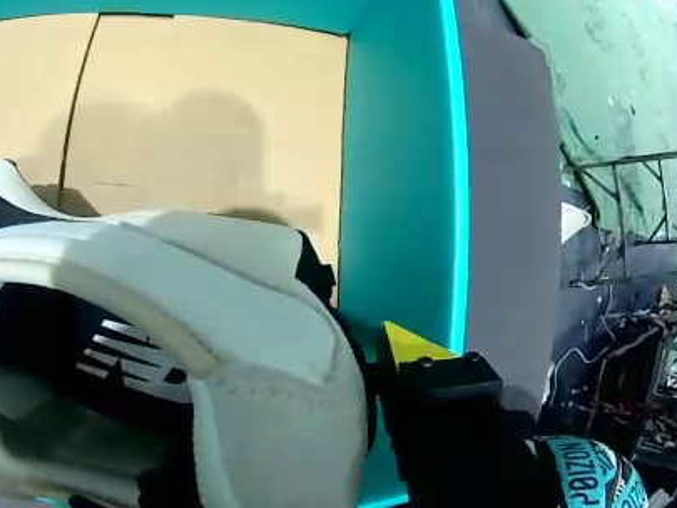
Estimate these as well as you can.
What distance is the spot at pixel (651, 264) from the camera at? Use meters.
1.759
Which is the more faraway one, the spot at pixel (604, 172) or the spot at pixel (534, 234)?
spot at pixel (604, 172)
Identify the one closer to the camera: the spot at pixel (579, 301) or the spot at pixel (335, 229).
spot at pixel (335, 229)
